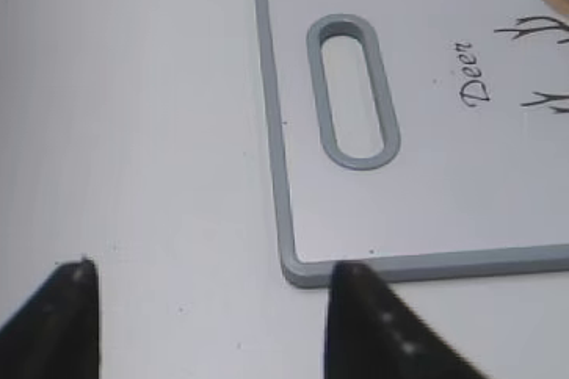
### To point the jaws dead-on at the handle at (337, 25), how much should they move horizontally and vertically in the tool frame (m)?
Right by 0.079 m, then down by 0.040 m

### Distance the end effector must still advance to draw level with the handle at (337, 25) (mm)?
334 mm

